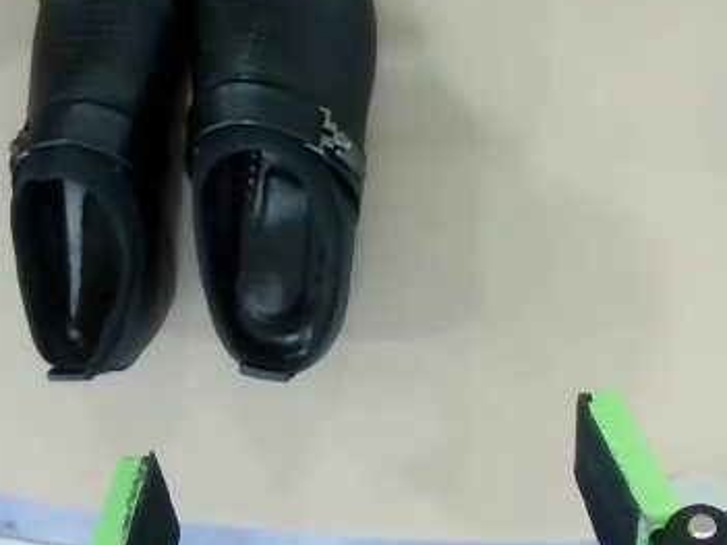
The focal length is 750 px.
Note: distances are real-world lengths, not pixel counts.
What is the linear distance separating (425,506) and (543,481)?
80 millimetres

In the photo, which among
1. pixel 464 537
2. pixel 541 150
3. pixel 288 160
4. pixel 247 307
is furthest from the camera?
pixel 464 537

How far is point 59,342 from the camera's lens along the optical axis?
34.7 cm

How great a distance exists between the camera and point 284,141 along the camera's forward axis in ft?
1.032

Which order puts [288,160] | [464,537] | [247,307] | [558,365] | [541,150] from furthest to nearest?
1. [464,537]
2. [558,365]
3. [541,150]
4. [247,307]
5. [288,160]

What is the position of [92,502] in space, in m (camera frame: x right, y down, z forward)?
(-0.188, 0.165, 0.491)

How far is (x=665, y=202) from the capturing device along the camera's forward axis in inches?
16.36

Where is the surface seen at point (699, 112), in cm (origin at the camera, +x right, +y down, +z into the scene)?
(19.5, -8.9, 39.8)

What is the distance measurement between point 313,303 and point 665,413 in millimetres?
260

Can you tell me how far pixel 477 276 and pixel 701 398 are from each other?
0.583 feet

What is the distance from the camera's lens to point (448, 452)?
0.471 m

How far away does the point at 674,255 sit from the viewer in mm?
425

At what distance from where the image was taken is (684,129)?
40.2cm

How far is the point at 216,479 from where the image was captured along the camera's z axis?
1.575ft

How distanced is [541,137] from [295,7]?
0.155 meters

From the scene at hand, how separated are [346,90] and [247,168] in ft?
0.205

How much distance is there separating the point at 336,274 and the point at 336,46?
0.108 meters

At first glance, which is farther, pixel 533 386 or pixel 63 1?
pixel 533 386

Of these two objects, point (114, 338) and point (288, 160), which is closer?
point (288, 160)

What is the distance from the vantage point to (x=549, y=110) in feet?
1.313

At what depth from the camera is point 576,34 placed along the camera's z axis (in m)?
0.386

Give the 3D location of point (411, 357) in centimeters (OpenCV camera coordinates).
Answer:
(2.9, 5.1, 45.0)

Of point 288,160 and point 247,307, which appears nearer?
point 288,160
